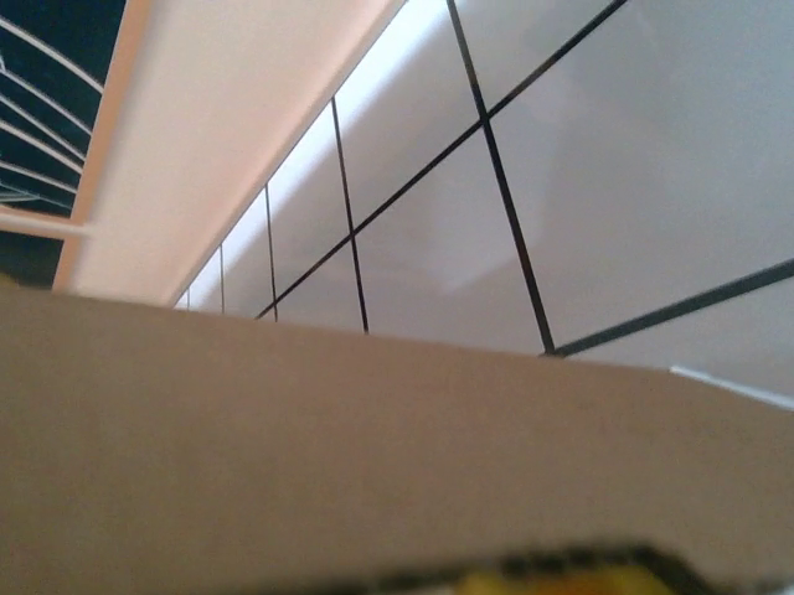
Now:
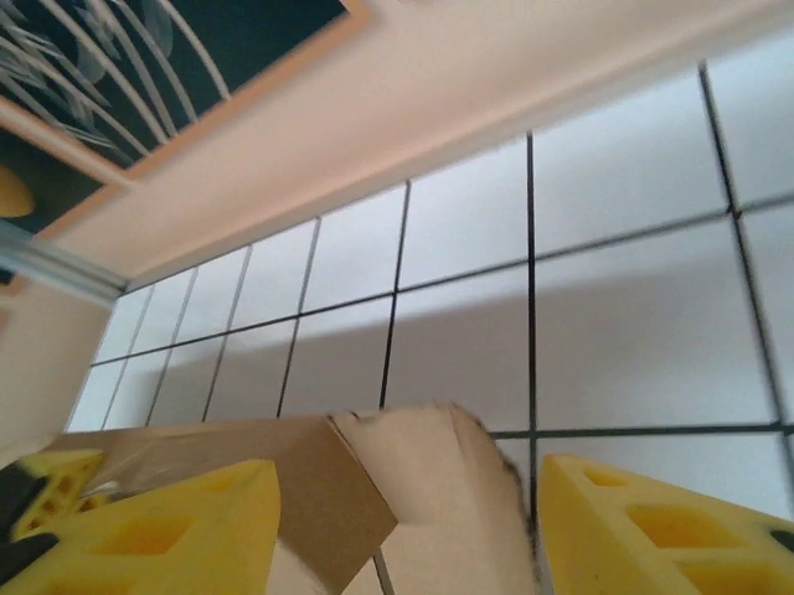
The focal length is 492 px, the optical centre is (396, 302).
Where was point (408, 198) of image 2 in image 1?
[334, 119]
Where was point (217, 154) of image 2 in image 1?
[137, 161]
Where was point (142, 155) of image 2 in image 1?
[72, 194]
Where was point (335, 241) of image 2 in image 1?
[283, 204]
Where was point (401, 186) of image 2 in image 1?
[324, 109]
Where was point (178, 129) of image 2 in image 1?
[83, 151]
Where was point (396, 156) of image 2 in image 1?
[311, 77]
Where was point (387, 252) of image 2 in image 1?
[331, 191]
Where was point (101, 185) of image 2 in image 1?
[61, 242]
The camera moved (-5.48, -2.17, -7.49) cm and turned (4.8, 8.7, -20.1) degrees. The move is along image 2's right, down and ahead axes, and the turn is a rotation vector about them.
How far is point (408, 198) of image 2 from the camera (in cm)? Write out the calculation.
Same point in image 1: (334, 119)
Lens distortion: small
Without the rotation = (334, 119) rotated by (-4.8, -8.7, 20.1) degrees = (321, 138)
Shift in x = 321 - 408 = -87 px
Pixels from centre = 321 - 396 = -75 px
Depth = (focal length * move right - pixels from centre * move ahead) / shift = (492 * (-5.48) - (-75) * (-7.49)) / (-87) = (-2696.16 - 561.75) / (-87) = -3257.91 / (-87) = 37.4 cm
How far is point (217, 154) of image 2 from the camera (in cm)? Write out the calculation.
Same point in image 1: (137, 161)
Lens distortion: small
Without the rotation = (137, 161) rotated by (-4.8, -8.7, 20.1) degrees = (107, 96)
Shift in x = 107 - 217 = -110 px
Pixels from centre = 107 - 396 = -289 px
Depth = (focal length * move right - pixels from centre * move ahead) / shift = (492 * (-5.48) - (-289) * (-7.49)) / (-110) = (-2696.16 - 2164.61) / (-110) = -4860.77 / (-110) = 44.2 cm
